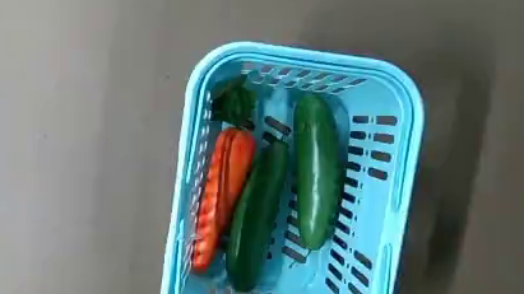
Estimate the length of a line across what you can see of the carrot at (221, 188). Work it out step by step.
Physical size ≈ 16.6 cm
Edge pixels: (194, 269), (241, 130)
Size in pixels = √((241 - 194)² + (269 - 130)²) = 147 px
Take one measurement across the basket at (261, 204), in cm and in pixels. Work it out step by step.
Physical size ≈ 20.0 cm
Edge pixels: (173, 193), (405, 224)
Size in pixels = √((405 - 173)² + (224 - 193)²) = 234 px
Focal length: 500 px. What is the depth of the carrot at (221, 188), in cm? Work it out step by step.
Depth = focal length × physical size / size in pixels = 500 × 16.6 / 147 = 56.5 cm
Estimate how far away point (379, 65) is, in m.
0.405
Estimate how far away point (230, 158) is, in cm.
52.1
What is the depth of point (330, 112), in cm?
53.2
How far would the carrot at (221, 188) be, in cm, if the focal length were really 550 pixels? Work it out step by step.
Depth = focal length × physical size / size in pixels = 550 × 16.6 / 147 = 62.1 cm
